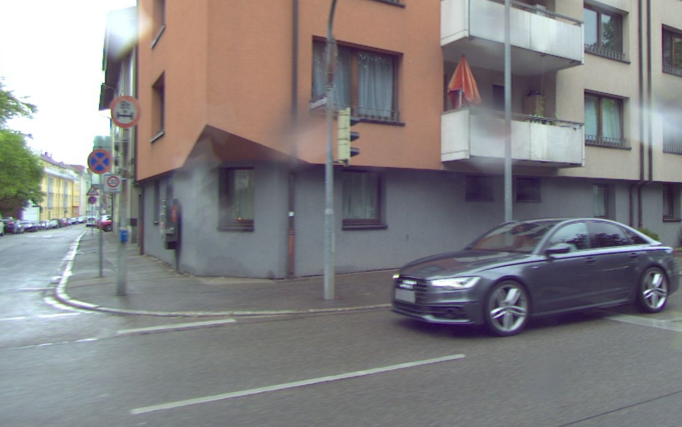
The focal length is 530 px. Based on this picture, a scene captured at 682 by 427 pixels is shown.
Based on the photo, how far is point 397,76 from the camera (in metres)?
12.4

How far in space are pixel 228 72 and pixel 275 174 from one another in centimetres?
222

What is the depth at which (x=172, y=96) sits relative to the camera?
13.0 metres

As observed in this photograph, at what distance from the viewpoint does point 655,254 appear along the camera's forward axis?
24.8 feet

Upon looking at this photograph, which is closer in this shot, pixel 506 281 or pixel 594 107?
pixel 506 281

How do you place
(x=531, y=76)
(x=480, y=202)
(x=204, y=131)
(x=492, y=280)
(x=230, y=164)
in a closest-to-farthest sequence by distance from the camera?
(x=492, y=280)
(x=204, y=131)
(x=230, y=164)
(x=480, y=202)
(x=531, y=76)

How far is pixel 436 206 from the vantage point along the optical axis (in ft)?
43.8

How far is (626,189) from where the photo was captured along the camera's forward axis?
1703cm

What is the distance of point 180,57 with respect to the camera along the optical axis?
12.2m

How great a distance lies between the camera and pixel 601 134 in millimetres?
16328

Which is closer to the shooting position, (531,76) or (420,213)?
(420,213)

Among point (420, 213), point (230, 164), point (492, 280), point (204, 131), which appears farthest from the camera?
point (420, 213)

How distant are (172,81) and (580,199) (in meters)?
12.3

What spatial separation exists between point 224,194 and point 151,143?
4935mm

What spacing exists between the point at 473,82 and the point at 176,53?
7.07 m

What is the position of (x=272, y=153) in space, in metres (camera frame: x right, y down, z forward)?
(-1.42, -1.23, 11.29)

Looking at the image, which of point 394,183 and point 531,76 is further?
point 531,76

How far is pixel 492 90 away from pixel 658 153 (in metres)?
6.33

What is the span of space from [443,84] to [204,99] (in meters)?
6.74

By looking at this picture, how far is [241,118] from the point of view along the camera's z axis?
10624 mm

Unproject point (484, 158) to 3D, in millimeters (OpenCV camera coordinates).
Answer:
(3795, -1395, 13511)

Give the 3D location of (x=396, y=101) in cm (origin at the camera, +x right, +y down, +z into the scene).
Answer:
(134, -257, 1244)

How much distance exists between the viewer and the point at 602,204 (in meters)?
17.0
